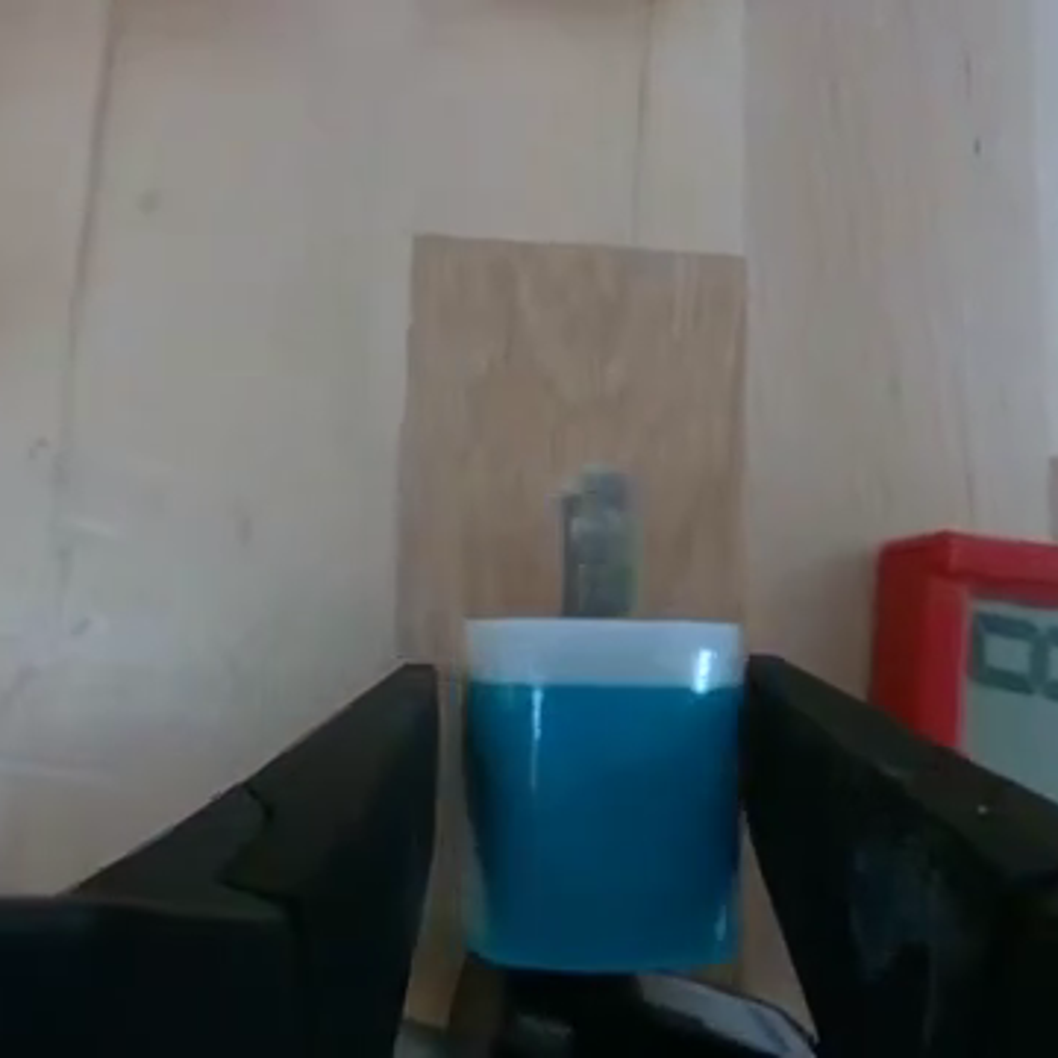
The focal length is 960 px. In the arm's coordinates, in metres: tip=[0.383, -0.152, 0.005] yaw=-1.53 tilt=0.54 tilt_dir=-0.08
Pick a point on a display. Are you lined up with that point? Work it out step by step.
Display: at (1038, 700)
Where the gripper would land: (597, 704)
Gap right in the image ≈ 0.055 m
Gap up in the image ≈ 0.000 m
Image right, in the arm's axes = (cos(yaw), sin(yaw)) = (cos(-1.53), sin(-1.53)) = (0.041, -0.999)
Image up, in the arm's axes = (-sin(yaw), cos(yaw)) = (0.999, 0.041)
Move = gap right × image right + gap up × image up = 0.055 × (0.041, -0.999) + 0.000 × (0.999, 0.041) = (0.002, -0.055) m
Target = tip + move = (0.383, -0.152) + (0.002, -0.055) = (0.385, -0.207) m
Distance to move = √(0.002² + (-0.055)²) = 0.055 m
Lined up (within 0.02 m)? 0.055 ≥ 0.02, so no
